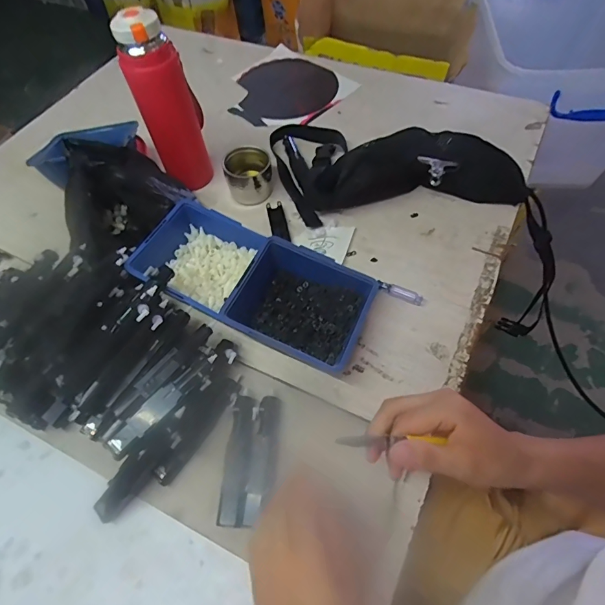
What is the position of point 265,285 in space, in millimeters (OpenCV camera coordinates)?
(-43, -20, 476)

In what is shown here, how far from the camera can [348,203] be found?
54.8cm

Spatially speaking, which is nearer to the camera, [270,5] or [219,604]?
[219,604]

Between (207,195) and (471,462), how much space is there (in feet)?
1.593

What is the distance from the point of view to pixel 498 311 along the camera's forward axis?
1.223 metres

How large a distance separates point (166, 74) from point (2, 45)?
183.8 centimetres

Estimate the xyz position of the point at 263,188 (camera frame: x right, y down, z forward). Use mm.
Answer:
(-55, -162, 572)

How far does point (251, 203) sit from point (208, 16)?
135.6 centimetres

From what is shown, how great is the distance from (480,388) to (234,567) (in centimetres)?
93.8

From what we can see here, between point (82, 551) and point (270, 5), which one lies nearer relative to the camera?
point (82, 551)

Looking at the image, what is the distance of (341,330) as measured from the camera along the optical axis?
1.442 ft

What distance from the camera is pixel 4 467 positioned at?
0.422m

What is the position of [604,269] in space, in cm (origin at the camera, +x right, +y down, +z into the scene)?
(102.9, -11.2, 136.6)

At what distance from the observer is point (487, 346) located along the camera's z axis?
3.772 feet

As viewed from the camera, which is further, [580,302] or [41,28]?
[41,28]

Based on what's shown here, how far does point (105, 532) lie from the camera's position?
0.382 meters

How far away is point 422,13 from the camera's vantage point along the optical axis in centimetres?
82.0

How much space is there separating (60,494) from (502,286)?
3.978 ft

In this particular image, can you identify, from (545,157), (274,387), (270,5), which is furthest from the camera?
(270,5)

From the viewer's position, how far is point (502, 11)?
3.273ft

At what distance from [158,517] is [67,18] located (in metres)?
2.410

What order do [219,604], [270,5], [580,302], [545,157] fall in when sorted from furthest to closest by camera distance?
[270,5] > [580,302] > [545,157] > [219,604]

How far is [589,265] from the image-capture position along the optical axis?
1.369 metres
